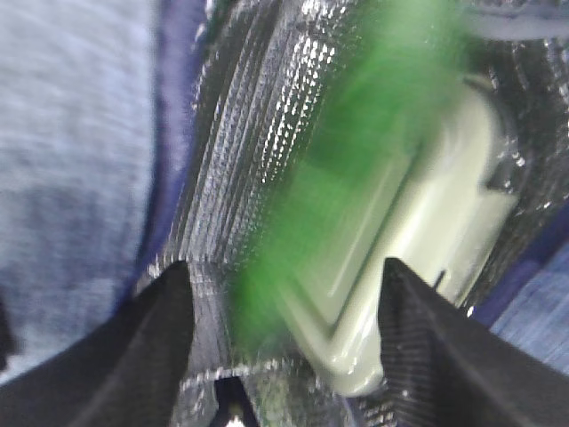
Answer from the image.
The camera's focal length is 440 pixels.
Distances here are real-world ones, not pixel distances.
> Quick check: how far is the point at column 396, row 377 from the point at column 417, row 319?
12mm
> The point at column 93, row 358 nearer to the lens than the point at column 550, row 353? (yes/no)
yes
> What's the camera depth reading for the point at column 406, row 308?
92mm
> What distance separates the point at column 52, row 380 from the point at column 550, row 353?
215mm
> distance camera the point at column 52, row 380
68mm
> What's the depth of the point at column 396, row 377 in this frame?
83mm
